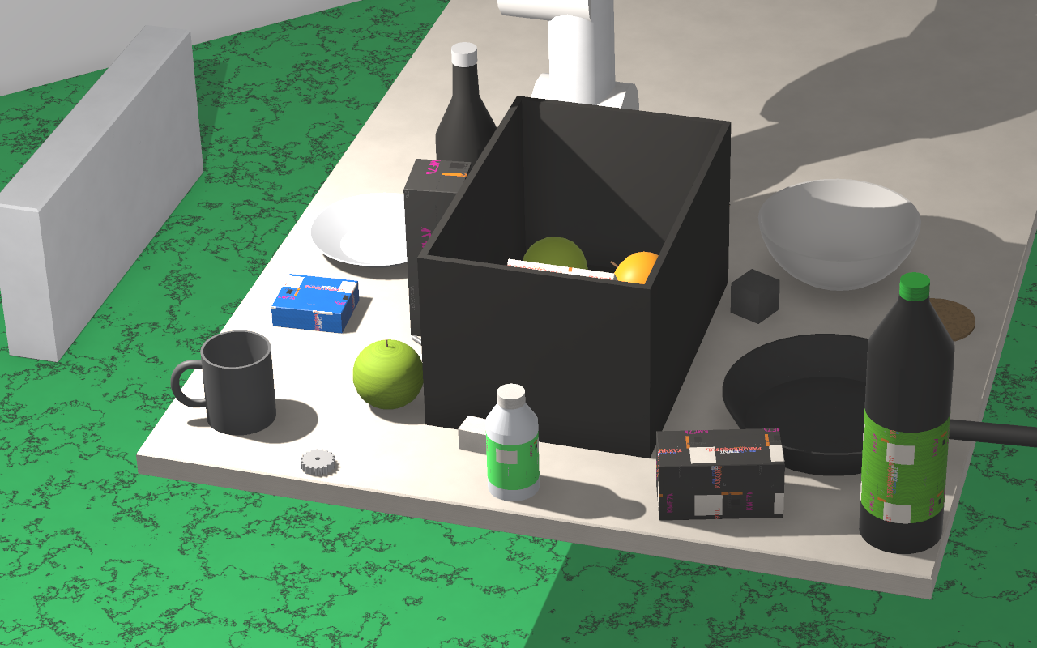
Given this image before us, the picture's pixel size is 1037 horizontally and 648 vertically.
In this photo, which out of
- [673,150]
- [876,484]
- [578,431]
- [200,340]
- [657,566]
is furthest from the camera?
[200,340]

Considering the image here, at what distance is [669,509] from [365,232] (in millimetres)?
699

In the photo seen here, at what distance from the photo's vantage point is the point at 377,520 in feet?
14.626

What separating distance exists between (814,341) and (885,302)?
0.176 meters

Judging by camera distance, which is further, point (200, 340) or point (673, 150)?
point (200, 340)

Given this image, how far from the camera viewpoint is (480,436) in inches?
128.01

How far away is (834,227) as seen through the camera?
11.861 feet

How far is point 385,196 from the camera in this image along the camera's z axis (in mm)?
3701

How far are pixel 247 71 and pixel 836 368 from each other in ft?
8.338

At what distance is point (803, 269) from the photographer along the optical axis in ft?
11.409

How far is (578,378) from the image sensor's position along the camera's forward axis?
3220mm

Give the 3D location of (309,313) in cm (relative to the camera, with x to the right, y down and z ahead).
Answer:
(-24.5, -1.2, 347.2)

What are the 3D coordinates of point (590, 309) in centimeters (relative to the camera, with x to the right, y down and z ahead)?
(7.7, -1.5, 316.7)

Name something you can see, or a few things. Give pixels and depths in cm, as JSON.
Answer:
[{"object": "pan", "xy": [824, 402], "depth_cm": 332.6}, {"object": "box", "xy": [315, 303], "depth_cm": 348.3}]

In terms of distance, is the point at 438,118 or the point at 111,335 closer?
the point at 438,118

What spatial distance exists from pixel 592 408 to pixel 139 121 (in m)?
1.990

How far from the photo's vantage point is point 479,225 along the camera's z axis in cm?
338.7

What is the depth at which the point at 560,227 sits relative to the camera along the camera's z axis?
3.573 metres
